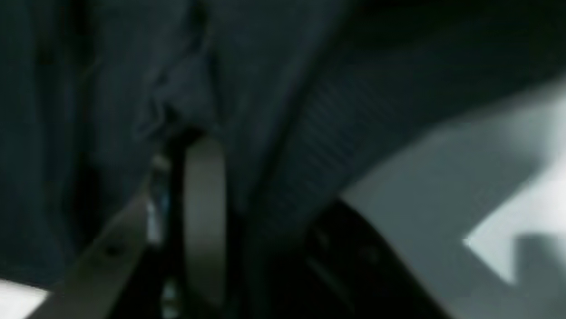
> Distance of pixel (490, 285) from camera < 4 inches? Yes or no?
no
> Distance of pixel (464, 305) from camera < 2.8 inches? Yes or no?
no
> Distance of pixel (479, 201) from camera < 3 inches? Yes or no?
no
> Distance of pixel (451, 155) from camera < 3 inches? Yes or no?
no
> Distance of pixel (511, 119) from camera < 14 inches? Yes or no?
yes
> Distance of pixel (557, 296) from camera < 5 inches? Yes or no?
no
